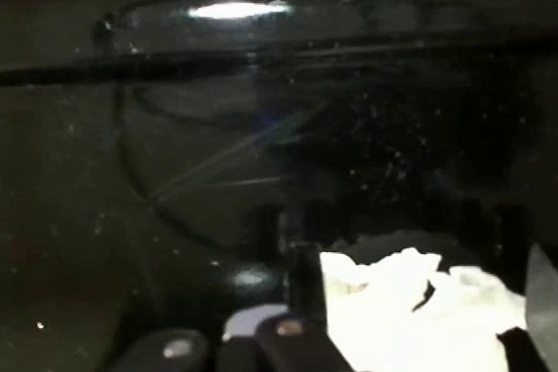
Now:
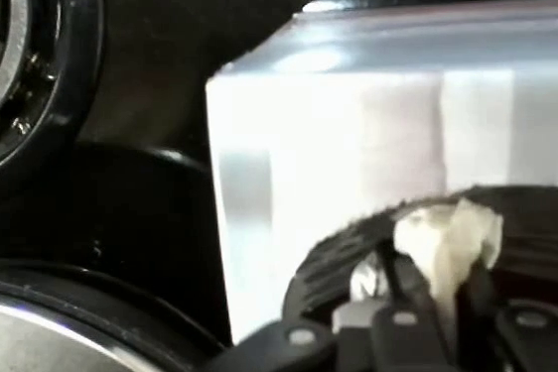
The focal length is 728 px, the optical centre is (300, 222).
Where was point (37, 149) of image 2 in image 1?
out of view
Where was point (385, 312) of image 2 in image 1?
on the gripper
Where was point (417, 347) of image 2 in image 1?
on the gripper
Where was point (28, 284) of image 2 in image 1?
out of view
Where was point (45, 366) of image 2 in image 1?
out of view
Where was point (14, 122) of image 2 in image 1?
out of view
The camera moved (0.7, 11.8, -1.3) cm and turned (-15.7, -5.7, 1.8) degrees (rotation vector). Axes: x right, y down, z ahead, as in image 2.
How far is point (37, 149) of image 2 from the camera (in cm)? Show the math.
In image 1: out of view, so can't triangulate
Estimated depth ≈ 29.6 cm
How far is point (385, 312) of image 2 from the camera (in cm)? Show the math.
In image 1: it moves with the camera, so can't triangulate
Estimated depth ≈ 13.3 cm
